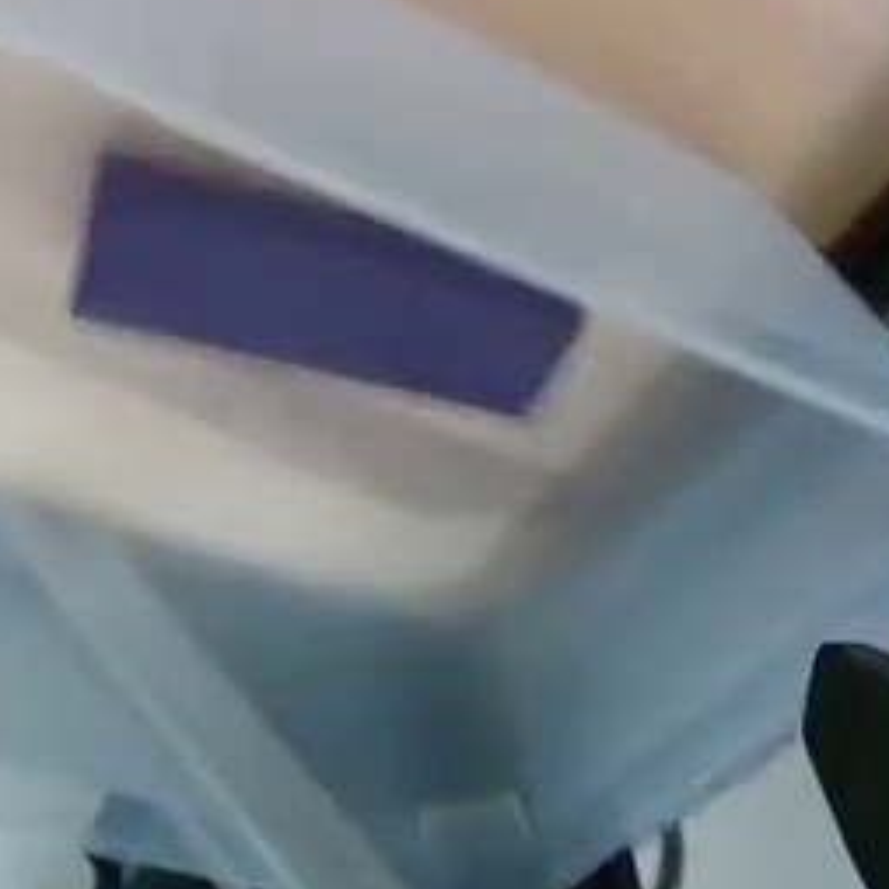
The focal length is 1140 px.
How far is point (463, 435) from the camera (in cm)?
20.6
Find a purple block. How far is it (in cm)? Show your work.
Position in the image: (243, 271)
Edges: (88, 234), (569, 343)
Size in pixels = √((569 - 88)² + (343 - 234)²) = 493 px
True size ≈ 7.7 cm
Depth = focal length × true size / size in pixels = 1140 × 7.7 / 493 = 17.8 cm
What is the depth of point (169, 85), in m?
0.10
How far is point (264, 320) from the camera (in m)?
0.18
